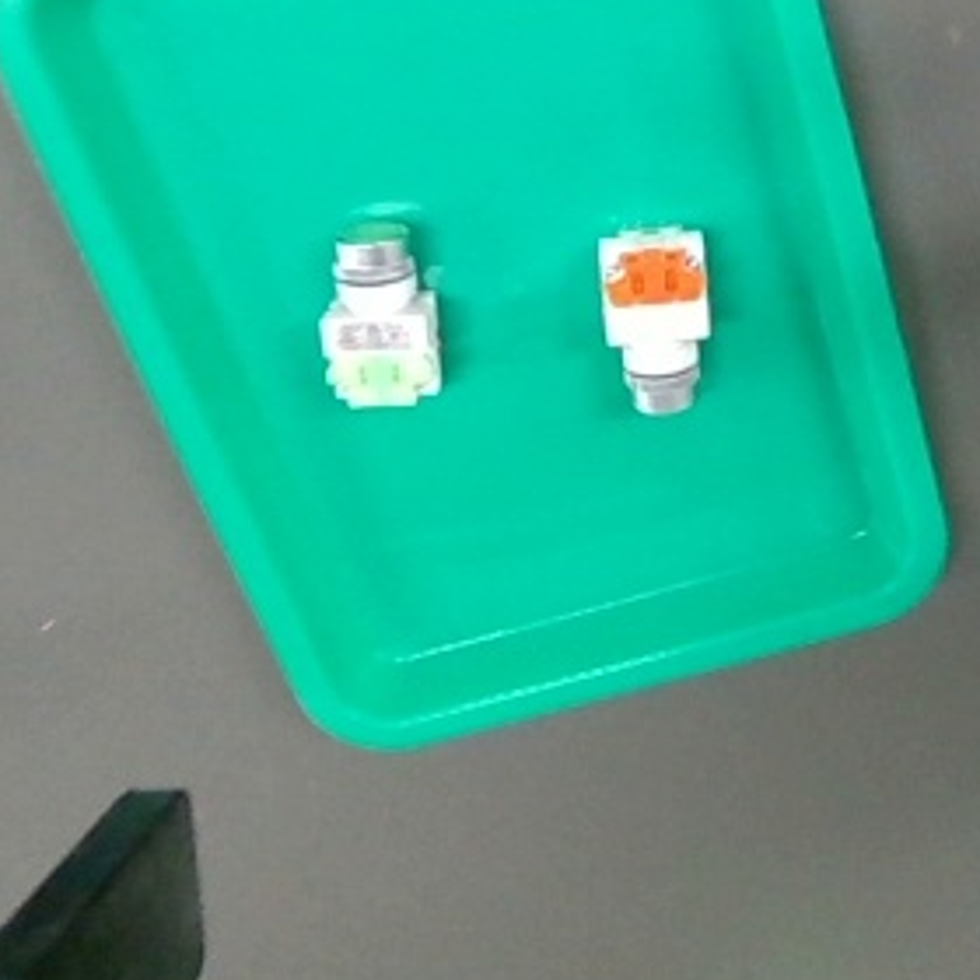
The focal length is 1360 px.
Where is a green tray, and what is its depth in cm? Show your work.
Position in the image: (505, 15)
Opposite edges: (141, 370), (852, 148)
Size in pixels = sqrt((852 - 141)^2 + (370 - 148)^2) = 745 px
Physical size ≈ 26.3 cm
Depth = focal length * physical size / size in pixels = 1360 * 26.3 / 745 = 48.0 cm
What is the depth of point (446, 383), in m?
0.52
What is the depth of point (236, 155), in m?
0.48
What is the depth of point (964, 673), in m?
0.58
